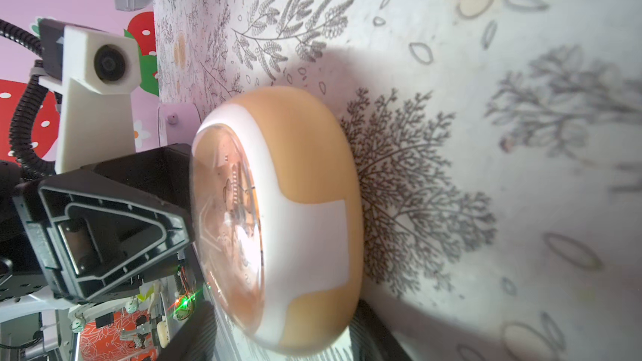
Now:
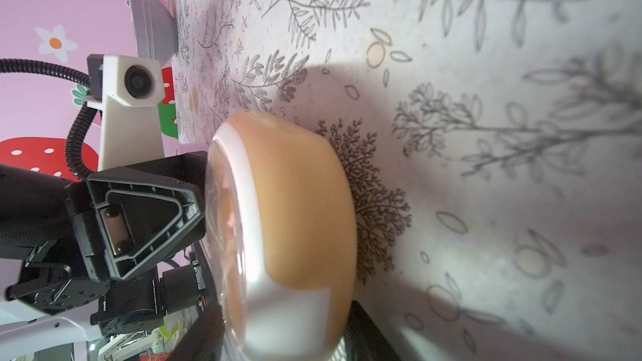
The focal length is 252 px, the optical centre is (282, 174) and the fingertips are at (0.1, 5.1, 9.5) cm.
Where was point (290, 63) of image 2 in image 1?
[322, 9]
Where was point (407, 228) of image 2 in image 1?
[485, 246]
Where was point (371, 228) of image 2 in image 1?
[423, 235]
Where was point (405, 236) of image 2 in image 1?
[479, 255]
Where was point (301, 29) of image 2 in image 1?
out of view
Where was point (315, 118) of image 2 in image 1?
[353, 86]
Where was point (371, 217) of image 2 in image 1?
[425, 222]
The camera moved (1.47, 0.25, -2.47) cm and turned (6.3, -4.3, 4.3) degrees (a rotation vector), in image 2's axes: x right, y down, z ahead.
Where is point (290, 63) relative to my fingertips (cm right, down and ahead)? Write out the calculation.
In image 1: (322, 9)
Lens distortion: small
Without the rotation = (322, 9) rotated by (-6.3, 4.3, -4.3) degrees = (328, 41)
Shift in x = 328 - 290 = 38 px
Pixels from centre = 328 - 282 = 46 px
Depth = (focal length × move right - pixels from centre × move ahead) / shift = (252 × 1.47 - 46 × (-2.47)) / 38 = (370.44 - (-113.62)) / 38 = 484.06 / 38 = 12.7 cm
Right of the camera ≈ 0.4 cm
Down from the camera ≈ -5.2 cm
From the fingertips = (right, down, depth) - fingertips = (0.4, -5.2, 12.7) - (0.1, 5.1, 9.5) = (0.3, -10.3, 3.2) cm
Between the fingers? no
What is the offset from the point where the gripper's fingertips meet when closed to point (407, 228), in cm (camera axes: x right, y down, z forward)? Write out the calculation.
In image 1: (485, 246)
Lens distortion: small
Without the rotation = (485, 246) rotated by (-6.3, 4.3, -4.3) degrees = (533, 265)
Shift in x = 533 - 407 = 126 px
Pixels from centre = 533 - 282 = 251 px
Depth = (focal length × move right - pixels from centre × move ahead) / shift = (252 × 1.47 - 251 × (-2.47)) / 126 = (370.44 - (-619.97)) / 126 = 990.41 / 126 = 7.9 cm
Right of the camera = (x - centre x) × depth / focal length = (407 - 282) × 7.9 / 252 = 3.9 cm
Down from the camera = (y - centre y) × depth / focal length = (228 - 174) × 7.9 / 252 = 1.7 cm
From the fingertips = (right, down, depth) - fingertips = (3.9, 1.7, 7.9) - (0.1, 5.1, 9.5) = (3.8, -3.4, -1.6) cm
Between the fingers? no
